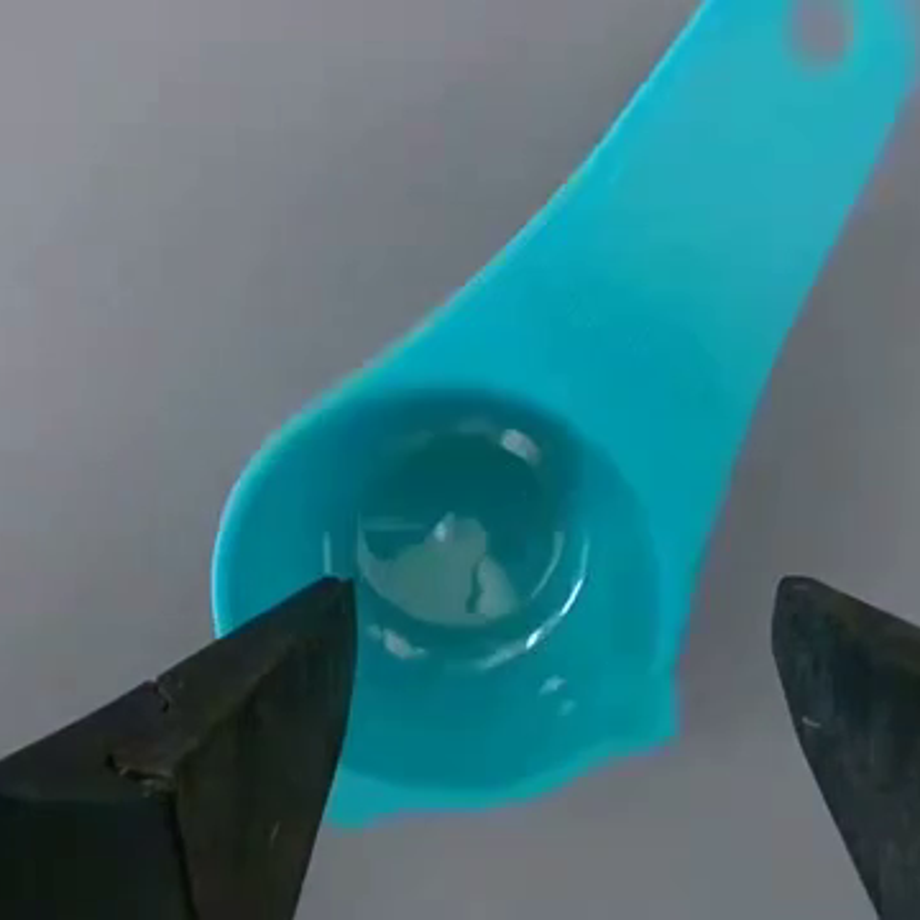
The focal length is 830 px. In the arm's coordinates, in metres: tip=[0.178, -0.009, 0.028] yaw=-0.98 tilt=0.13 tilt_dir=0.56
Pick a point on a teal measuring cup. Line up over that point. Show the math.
Teal measuring cup: pixel (494, 481)
Going straight down, the gripper lands at: (562, 580)
Gap right in the picture ~ -0.010 m
Gap up in the picture ~ 0.014 m
Picture right, in the arm's axes = (cos(yaw), sin(yaw)) = (cos(-0.98), sin(-0.98)) = (0.557, -0.830)
Picture up, in the arm's axes = (-sin(yaw), cos(yaw)) = (0.830, 0.557)
Move = gap right * picture right + gap up * picture up = -0.010 * (0.557, -0.830) + 0.014 * (0.830, 0.557) = (0.006, 0.016) m
Target = tip + move = (0.178, -0.009) + (0.006, 0.016) = (0.184, 0.007) m
Length of the move = sqrt(0.006**2 + 0.016**2) = 0.017 m
Lined up before the move (within 0.02 m)? 0.017 < 0.02, so yes
